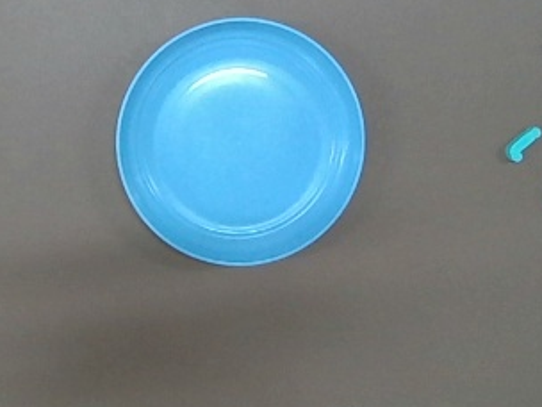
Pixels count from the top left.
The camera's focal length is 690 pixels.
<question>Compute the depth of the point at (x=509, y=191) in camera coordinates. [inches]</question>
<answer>24.3 inches</answer>
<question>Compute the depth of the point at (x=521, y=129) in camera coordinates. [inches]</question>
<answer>24.0 inches</answer>
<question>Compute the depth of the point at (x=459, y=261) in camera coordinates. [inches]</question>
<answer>24.4 inches</answer>
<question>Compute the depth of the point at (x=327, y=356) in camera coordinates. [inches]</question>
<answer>24.2 inches</answer>
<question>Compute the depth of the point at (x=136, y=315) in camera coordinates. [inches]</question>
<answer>22.9 inches</answer>
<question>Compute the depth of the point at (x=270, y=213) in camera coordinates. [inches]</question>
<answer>22.8 inches</answer>
